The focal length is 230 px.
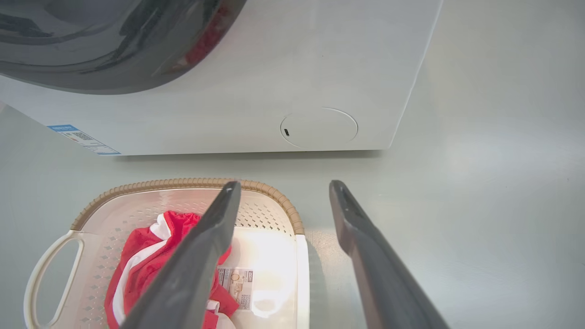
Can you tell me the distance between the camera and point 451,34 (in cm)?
50.6

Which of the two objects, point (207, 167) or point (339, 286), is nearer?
point (339, 286)

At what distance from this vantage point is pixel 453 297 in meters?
0.303

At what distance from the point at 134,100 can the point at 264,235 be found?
0.900ft

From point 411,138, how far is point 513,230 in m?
0.210

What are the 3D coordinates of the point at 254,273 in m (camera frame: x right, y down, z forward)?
(-0.058, 0.136, 0.337)

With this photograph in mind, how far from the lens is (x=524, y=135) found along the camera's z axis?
0.378 m

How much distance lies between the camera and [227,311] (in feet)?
0.944

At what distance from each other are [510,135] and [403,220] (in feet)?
0.826

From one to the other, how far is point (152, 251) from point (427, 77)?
1.940 ft

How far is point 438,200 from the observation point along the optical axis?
364 millimetres

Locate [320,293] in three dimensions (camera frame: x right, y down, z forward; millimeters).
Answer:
(40, 163, 332)

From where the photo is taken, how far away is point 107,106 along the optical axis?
33.4 centimetres

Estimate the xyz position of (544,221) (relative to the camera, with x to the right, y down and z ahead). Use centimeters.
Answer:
(37.4, 5.8, 31.9)

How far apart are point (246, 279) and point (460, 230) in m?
0.331

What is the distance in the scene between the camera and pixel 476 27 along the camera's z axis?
19.69 inches

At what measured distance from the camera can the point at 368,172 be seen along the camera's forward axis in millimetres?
408

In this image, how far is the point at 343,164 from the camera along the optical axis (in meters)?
0.424

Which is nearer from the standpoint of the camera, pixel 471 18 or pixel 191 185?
pixel 191 185

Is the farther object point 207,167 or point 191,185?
point 207,167

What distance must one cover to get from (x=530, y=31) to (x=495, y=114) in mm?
269
